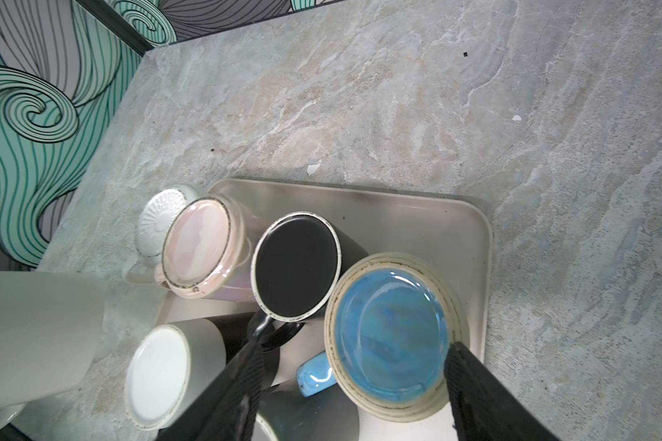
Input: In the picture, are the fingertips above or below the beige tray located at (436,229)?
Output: Below.
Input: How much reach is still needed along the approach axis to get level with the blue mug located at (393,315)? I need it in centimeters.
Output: Approximately 4.4 centimeters.
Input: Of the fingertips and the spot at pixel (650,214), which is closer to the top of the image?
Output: The spot at pixel (650,214).
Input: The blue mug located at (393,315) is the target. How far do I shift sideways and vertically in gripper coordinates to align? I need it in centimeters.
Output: 2.5 centimeters to the right; 2.8 centimeters down.
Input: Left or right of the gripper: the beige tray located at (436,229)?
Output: Right.
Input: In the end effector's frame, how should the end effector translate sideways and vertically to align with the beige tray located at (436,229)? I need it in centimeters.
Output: 9.0 centimeters to the right; 4.7 centimeters down.
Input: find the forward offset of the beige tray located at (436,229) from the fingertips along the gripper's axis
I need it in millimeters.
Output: Approximately 170 millimeters.
